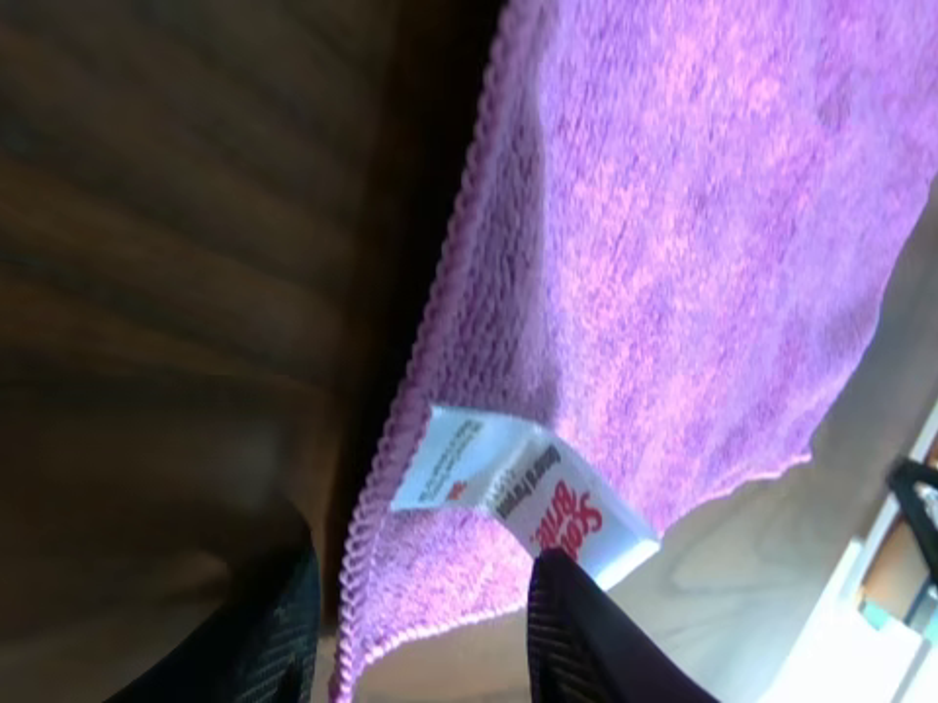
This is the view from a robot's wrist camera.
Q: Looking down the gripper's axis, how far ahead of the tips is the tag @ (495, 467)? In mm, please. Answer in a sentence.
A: The approach-axis offset between the TCP and the tag @ (495, 467) is 16 millimeters.
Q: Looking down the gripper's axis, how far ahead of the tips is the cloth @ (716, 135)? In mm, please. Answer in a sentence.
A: The approach-axis offset between the TCP and the cloth @ (716, 135) is 63 millimeters.
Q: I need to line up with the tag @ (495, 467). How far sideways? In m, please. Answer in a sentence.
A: The left-right offset of the tag @ (495, 467) with respect to the end effector is 0.013 meters to the right.
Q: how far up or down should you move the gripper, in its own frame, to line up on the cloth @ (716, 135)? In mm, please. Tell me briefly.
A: It's 55 millimeters up in the gripper's frame.
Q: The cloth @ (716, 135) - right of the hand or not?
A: yes
